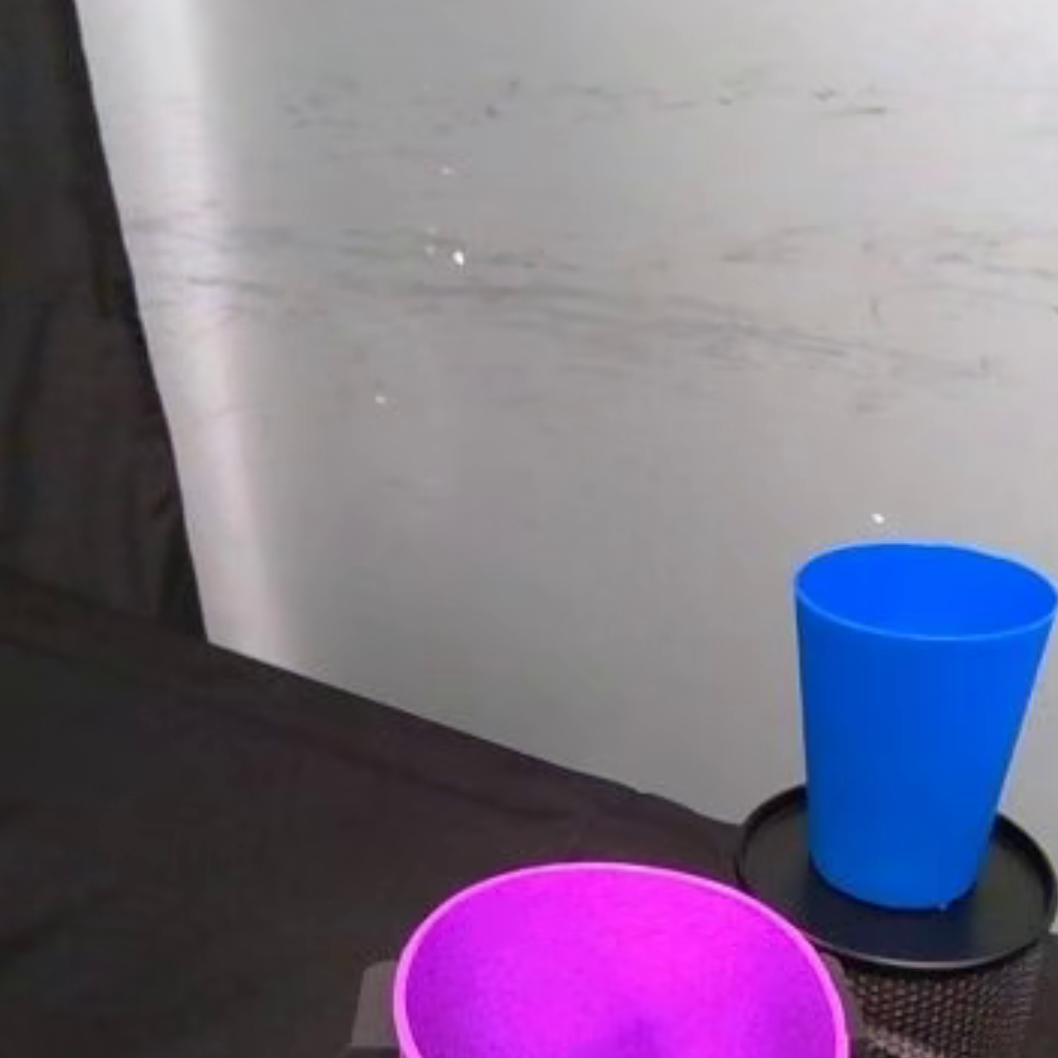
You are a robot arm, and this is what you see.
Test: the blue cup located at (891, 788) width greater than 3 cm? Answer yes or no. -> yes
The blue cup located at (891, 788): how long, in centimeters? A rough figure will do. Leave out the unit. -> 10
How far away does the blue cup located at (891, 788) sit from the point where this was shot, in centimeters? A rough figure will do. Leave out the unit. -> 29
